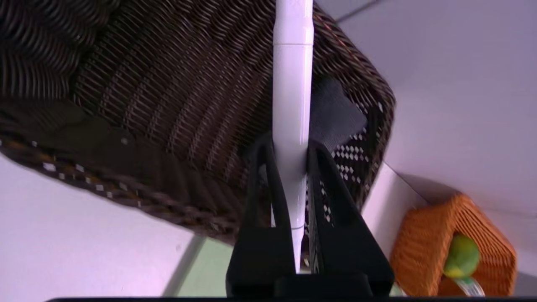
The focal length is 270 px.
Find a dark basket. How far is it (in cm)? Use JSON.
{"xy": [147, 105], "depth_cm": 24.7}
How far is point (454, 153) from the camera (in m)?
0.34
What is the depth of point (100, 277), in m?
0.23
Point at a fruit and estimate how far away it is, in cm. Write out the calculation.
Pixel: (461, 256)
Edges: (457, 279), (469, 238)
Apparent size = sqrt((469 - 457)**2 + (279 - 238)**2) = 43 px
Physical size ~ 7.5 cm
Distance = focal length * physical size / apparent size = 270 * 7.5 / 43 = 47.1 cm
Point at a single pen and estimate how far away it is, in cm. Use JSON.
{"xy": [292, 105], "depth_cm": 12.1}
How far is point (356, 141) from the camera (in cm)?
28.6
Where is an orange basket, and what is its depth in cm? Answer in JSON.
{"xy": [428, 247], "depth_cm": 39.6}
